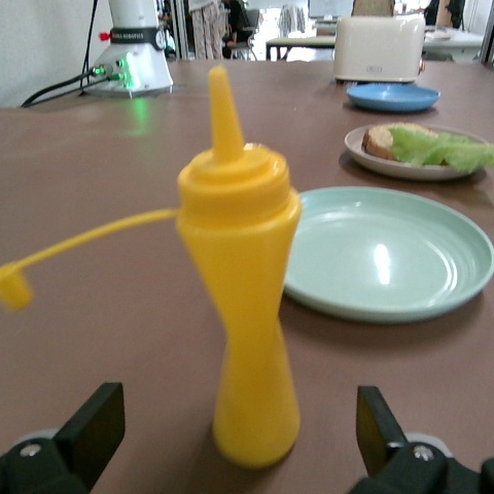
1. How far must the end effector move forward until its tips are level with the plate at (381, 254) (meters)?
0.188
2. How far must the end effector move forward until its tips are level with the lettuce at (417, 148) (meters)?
0.360
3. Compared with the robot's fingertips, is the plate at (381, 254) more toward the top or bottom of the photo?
Top.
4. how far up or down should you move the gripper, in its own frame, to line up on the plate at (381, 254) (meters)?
up by 0.033
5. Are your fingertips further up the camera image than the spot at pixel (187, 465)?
Yes.
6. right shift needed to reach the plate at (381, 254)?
Yes.
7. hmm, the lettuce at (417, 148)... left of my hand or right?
right
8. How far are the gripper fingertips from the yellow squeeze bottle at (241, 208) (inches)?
3.3
